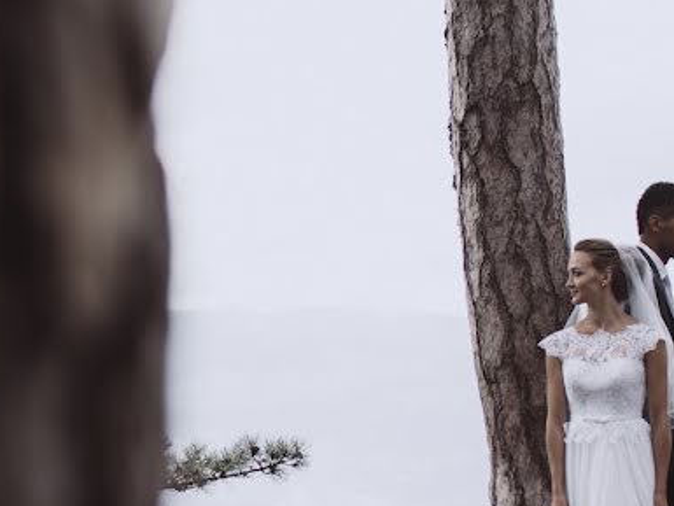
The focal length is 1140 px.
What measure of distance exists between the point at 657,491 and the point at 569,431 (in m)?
0.45

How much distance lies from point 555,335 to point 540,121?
1.08m

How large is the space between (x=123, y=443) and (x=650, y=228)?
5.47 meters

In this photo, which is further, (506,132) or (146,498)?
(506,132)

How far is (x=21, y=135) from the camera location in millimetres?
451

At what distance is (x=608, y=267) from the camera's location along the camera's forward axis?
5.23 m

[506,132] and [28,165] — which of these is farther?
[506,132]

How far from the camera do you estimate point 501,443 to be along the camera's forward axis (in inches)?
220

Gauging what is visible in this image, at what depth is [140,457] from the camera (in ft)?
1.77

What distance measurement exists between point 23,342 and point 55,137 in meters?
0.09

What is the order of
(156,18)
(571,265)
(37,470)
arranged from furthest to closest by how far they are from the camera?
(571,265) > (156,18) > (37,470)

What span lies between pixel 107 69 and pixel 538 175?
529cm

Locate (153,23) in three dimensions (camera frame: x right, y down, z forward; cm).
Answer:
(-9, -11, 54)

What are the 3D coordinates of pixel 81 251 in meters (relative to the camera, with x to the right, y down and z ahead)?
(-0.11, 0.00, 0.48)

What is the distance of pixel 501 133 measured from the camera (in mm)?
5659

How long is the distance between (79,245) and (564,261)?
209 inches

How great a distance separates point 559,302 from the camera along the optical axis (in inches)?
220

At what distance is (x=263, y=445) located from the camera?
8093mm

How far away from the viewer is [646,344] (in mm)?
5196

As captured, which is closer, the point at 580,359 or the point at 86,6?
the point at 86,6

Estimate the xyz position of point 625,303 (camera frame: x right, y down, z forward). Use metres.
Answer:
(1.31, 0.24, 5.45)

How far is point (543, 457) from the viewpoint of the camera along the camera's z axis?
553 centimetres

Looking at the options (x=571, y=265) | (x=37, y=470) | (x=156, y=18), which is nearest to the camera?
(x=37, y=470)
